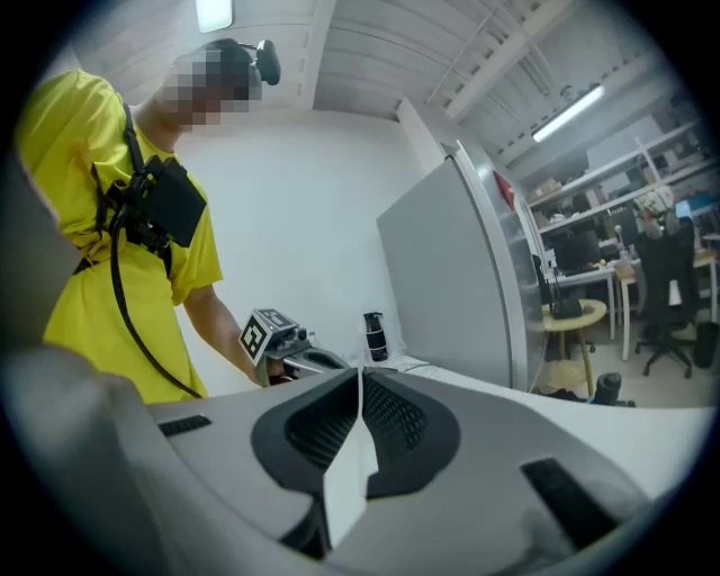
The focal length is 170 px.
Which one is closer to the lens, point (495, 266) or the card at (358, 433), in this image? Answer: The card at (358, 433).
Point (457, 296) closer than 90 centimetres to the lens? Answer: Yes.
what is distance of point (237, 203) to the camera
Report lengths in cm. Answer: 78 centimetres.
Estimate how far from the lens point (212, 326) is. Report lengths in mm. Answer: 280 millimetres.
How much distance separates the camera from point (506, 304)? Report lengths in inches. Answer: 15 inches.
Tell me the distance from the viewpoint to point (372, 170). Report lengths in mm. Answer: 1085 millimetres.
